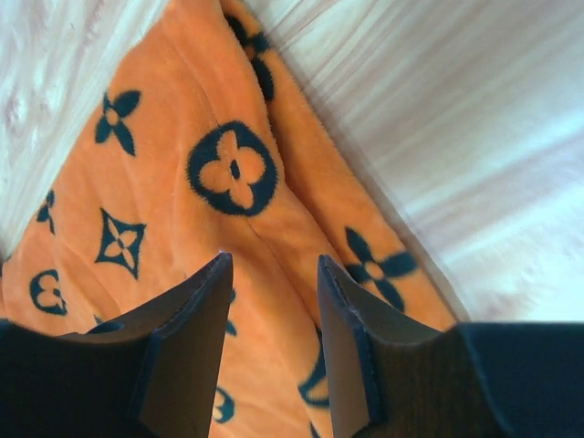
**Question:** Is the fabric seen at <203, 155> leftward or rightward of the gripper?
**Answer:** Left.

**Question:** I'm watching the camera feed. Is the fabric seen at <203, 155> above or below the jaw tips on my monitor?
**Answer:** Above.

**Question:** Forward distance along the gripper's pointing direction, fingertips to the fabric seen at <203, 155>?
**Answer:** 73 millimetres.

